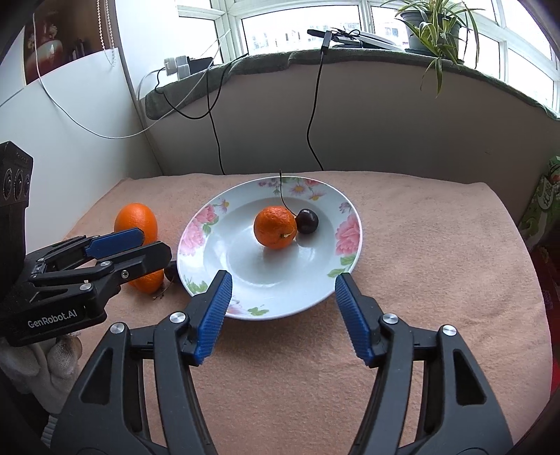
Operator: Pick the farther one: the point at (234, 110) or the point at (124, 300).
Robot: point at (234, 110)
Operator: What's the depth to the point at (428, 232)? In centimeters, please. Digits only.
Robot: 19.8
Operator: the depth at the point at (282, 332)? In centimeters, please. Digits only.
Robot: 15.3
Operator: Where along the depth axis is the point at (153, 185), counting from the camera? In centimeters, please. Digits only.
Robot: 39.5
